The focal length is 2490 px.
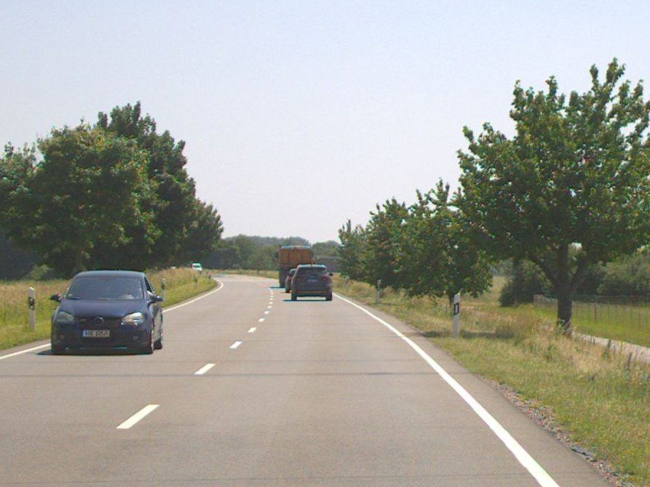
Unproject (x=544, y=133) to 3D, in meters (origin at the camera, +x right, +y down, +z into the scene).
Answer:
(5.05, -2.51, 57.23)

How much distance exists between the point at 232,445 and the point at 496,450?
87.4 inches

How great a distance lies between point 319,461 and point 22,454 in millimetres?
2374

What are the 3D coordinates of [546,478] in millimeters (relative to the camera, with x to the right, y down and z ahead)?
(1588, 1682, 17855)

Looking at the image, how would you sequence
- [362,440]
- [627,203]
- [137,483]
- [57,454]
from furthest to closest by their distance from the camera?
[627,203]
[362,440]
[57,454]
[137,483]

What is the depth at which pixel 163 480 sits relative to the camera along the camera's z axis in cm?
1758

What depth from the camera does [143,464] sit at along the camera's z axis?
1908 cm

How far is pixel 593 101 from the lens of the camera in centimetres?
5792

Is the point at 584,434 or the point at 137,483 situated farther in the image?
the point at 584,434

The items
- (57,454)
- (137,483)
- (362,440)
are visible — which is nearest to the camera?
(137,483)

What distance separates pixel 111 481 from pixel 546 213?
40.1 metres

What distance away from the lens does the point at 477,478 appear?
17794 mm

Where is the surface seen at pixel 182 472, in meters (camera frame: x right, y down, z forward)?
(-1.05, 1.67, 18.30)

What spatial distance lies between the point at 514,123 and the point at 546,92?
1.49 meters

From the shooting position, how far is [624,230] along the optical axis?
2243 inches

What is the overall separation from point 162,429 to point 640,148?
36.7m

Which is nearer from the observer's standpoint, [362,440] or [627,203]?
[362,440]

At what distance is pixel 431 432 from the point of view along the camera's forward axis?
2292cm

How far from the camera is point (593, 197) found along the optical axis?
187ft

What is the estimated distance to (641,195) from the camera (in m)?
56.3

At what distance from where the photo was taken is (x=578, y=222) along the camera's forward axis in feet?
187

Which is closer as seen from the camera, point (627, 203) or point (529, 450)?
point (529, 450)

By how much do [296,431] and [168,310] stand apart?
864 inches
